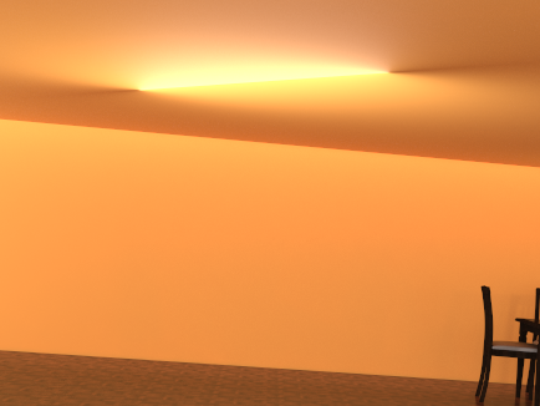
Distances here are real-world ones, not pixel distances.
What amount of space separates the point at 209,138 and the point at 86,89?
2.80 metres

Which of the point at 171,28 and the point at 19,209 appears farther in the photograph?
the point at 19,209

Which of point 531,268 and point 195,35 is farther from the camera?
point 531,268

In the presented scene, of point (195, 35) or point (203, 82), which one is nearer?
point (195, 35)

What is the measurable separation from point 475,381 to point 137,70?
4646mm

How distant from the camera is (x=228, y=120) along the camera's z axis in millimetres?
6875

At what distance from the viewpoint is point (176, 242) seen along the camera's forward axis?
8684mm

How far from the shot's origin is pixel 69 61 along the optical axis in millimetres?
4995

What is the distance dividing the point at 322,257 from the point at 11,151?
2486 millimetres

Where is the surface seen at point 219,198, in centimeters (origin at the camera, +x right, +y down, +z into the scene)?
(-38, -3, 869)

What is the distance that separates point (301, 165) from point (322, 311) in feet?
3.81

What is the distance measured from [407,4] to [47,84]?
3.12m

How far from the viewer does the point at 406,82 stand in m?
4.65

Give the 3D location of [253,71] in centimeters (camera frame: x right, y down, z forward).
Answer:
(-7, -55, 476)

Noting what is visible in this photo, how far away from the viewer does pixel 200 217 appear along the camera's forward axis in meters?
8.69

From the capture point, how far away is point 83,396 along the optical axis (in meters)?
6.61

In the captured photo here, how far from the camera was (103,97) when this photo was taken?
20.6ft

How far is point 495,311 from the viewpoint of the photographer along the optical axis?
8.66 meters

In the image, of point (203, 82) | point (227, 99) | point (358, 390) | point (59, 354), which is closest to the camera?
point (203, 82)

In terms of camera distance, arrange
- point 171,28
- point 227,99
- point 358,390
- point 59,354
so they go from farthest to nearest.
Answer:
point 59,354
point 358,390
point 227,99
point 171,28

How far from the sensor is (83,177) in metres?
8.71

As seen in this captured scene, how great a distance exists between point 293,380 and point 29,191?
2.51 meters

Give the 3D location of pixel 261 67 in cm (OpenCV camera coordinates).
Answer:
(-3, -55, 463)
